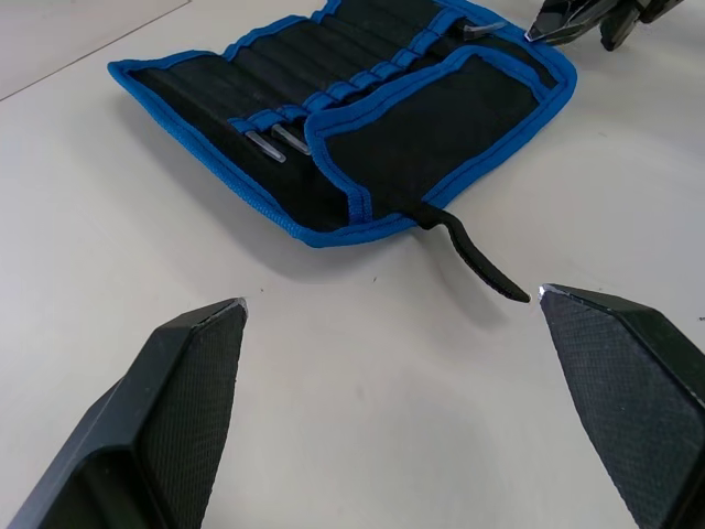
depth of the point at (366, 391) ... 14.2 cm.
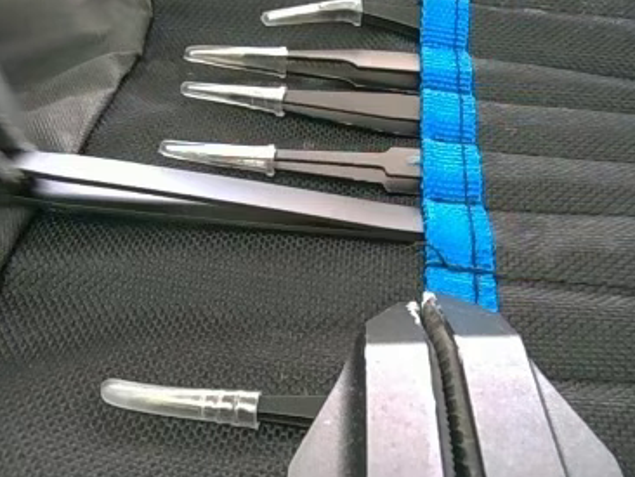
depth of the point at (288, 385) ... 11.1 cm.
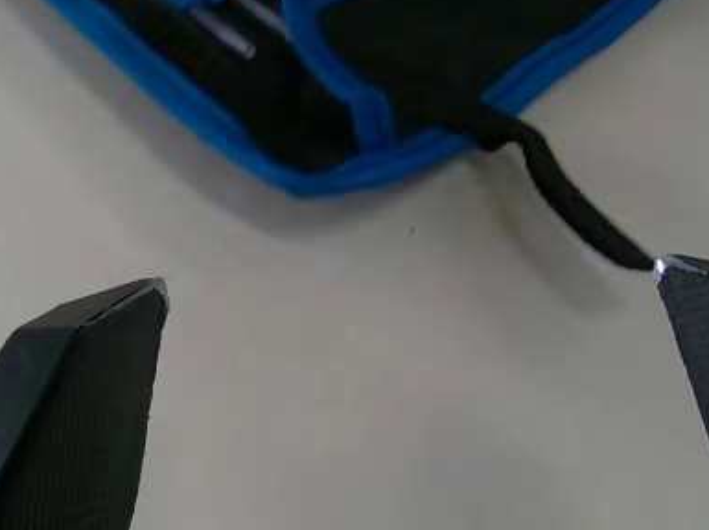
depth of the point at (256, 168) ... 17.5 cm.
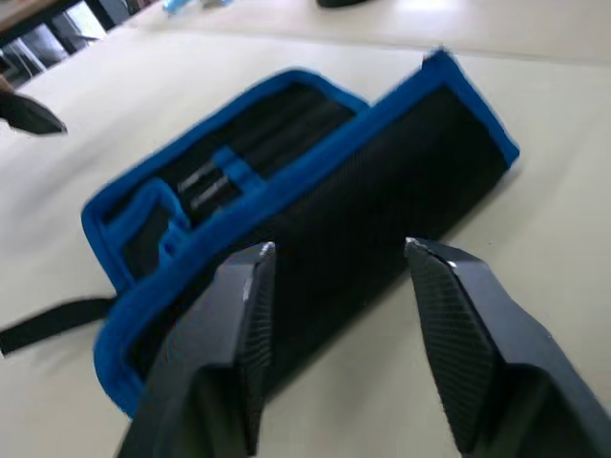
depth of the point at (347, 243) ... 14.3 cm.
